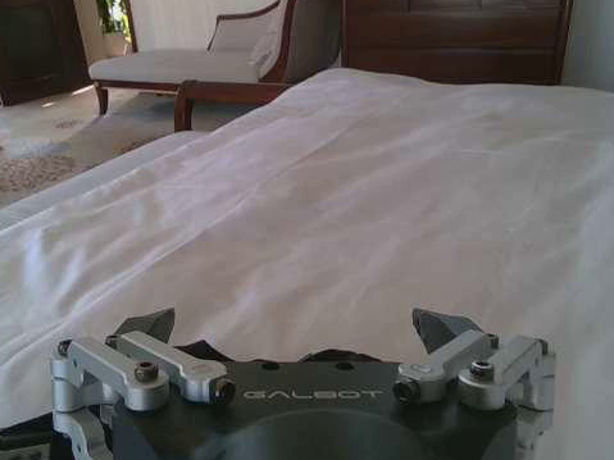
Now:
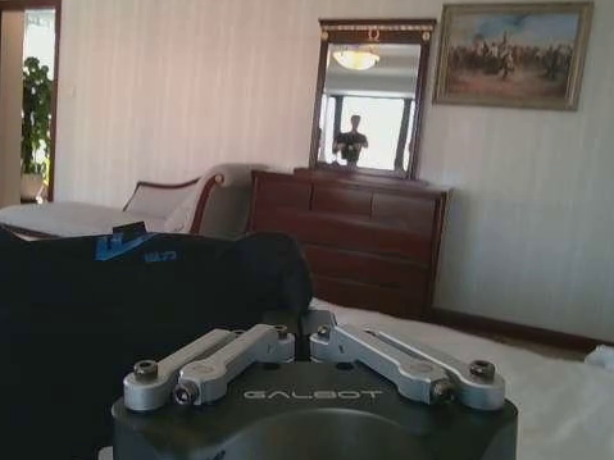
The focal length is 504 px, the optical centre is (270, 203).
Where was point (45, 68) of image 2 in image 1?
out of view
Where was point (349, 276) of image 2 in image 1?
[459, 78]
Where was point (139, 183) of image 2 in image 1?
[218, 18]
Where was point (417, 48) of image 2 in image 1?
out of view
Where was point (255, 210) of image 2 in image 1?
[347, 21]
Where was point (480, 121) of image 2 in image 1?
out of view
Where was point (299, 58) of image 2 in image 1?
out of view
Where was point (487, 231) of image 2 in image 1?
out of view
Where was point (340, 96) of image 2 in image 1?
out of view
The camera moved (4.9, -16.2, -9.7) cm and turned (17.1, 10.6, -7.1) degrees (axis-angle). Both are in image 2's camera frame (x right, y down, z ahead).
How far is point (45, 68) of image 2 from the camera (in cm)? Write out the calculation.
Match in image 1: out of view, so can't triangulate
Depth ≈ 467.9 cm
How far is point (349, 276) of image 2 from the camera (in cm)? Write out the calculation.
Match in image 1: (459, 78)
Lens distortion: small
Corrected for the turn = (459, 78) rotated by (-17.1, -10.6, 7.1) degrees = (359, 250)
Parallax in y = 250 - 276 = -26 px
Pixels from centre = 250 - 203 = 47 px
Depth = (focal length * move down - pixels from centre * move ahead) / parallax = (504 * (-16.2) - 47 * (-9.7)) / (-26) = (-8164.8 - (-455.9)) / (-26) = -7708.9 / (-26) = 296.5 cm
